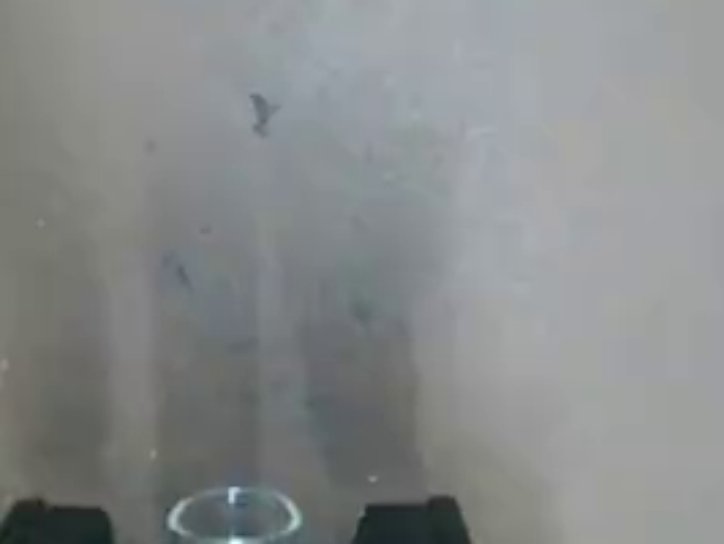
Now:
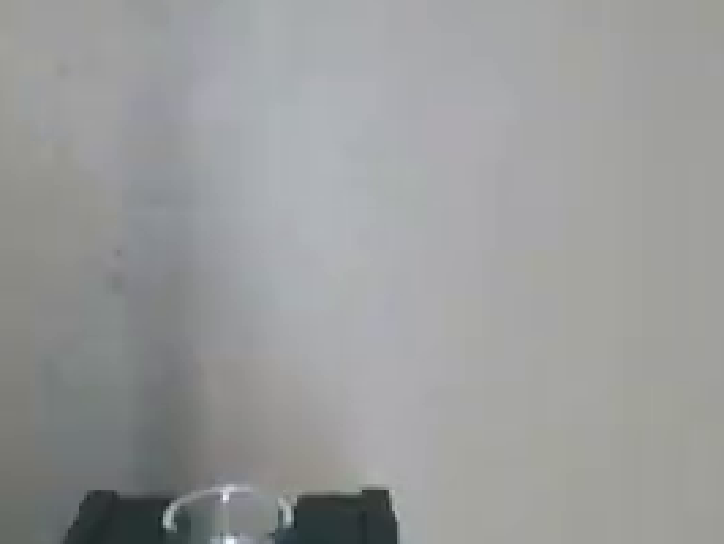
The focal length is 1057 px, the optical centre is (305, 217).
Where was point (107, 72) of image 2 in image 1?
out of view
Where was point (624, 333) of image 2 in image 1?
out of view
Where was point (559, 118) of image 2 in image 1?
out of view
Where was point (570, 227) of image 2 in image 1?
out of view
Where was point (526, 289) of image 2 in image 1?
out of view
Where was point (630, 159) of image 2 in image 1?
out of view
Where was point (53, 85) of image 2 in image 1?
out of view
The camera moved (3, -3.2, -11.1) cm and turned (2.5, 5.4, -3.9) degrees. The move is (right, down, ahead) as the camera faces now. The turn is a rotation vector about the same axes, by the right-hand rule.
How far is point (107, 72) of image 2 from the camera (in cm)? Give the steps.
Same point in image 1: out of view, so can't triangulate
Depth by eye: about 30.6 cm
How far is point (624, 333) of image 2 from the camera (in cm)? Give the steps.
Same point in image 1: out of view, so can't triangulate
Depth by eye: about 31.2 cm
